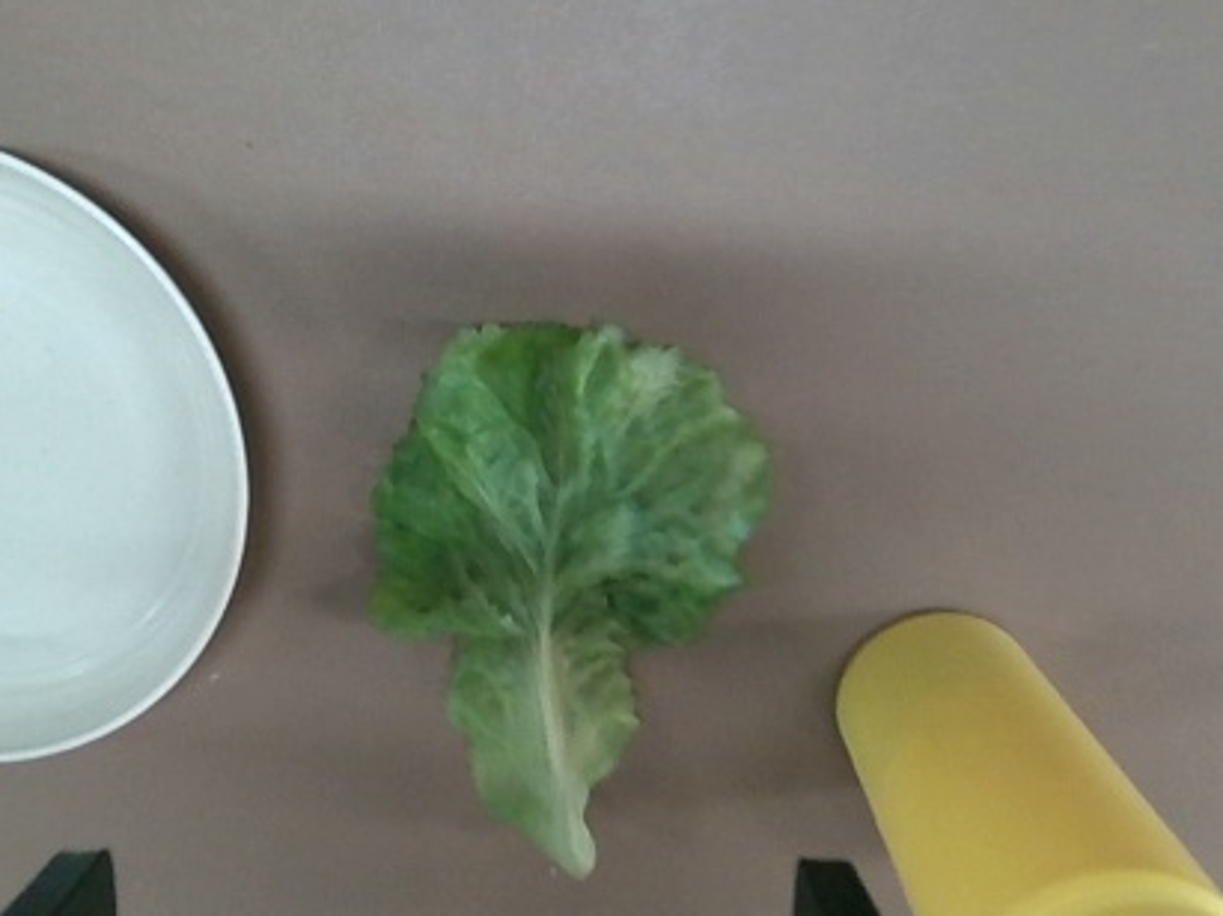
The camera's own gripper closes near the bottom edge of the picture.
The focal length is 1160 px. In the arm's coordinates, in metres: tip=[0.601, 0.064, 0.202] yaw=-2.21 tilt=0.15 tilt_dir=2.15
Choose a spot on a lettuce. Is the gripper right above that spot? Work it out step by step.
Lettuce: at (572, 492)
Where the gripper would land: (532, 507)
Error right in the picture ≈ 0.011 m
Error up in the picture ≈ 0.005 m
Picture right, in the arm's axes = (cos(yaw), sin(yaw)) = (cos(-2.21), sin(-2.21)) = (-0.597, -0.803)
Picture up, in the arm's axes = (-sin(yaw), cos(yaw)) = (0.803, -0.597)
Move = error right · picture right + error up · picture up = 0.011 · (-0.597, -0.803) + 0.005 · (0.803, -0.597) = (-0.003, -0.012) m
New position = tip + move = (0.601, 0.064) + (-0.003, -0.012) = (0.598, 0.052) m
Distance to move = √((-0.003)² + (-0.012)²) = 0.012 m
Lined up (within 0.02 m)? 0.012 < 0.02, so yes
